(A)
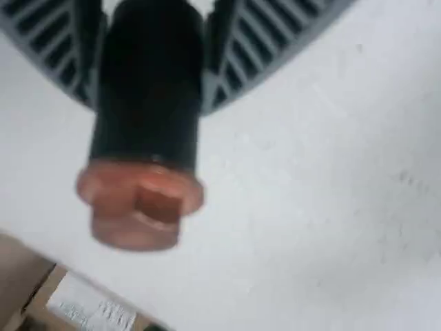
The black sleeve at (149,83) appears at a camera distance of 0.10 metres.
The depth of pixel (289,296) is 0.27 metres.
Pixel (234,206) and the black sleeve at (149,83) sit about 0.22 metres from each other.
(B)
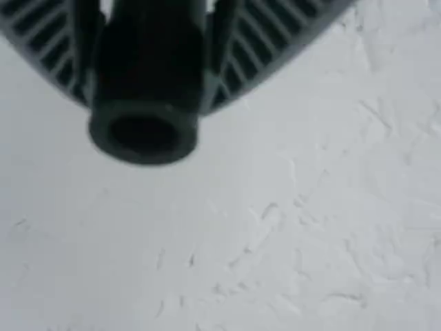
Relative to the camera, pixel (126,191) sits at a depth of 0.20 metres.
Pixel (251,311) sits 0.19 metres from the camera.
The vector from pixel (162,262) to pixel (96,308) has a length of 0.05 metres.
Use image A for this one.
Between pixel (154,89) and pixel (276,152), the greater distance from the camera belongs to pixel (276,152).
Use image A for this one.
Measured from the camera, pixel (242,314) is 0.26 metres away.
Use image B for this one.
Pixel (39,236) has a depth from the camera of 0.20 metres.
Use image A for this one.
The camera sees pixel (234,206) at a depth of 0.31 metres.
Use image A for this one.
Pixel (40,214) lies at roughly 0.31 metres from the camera.
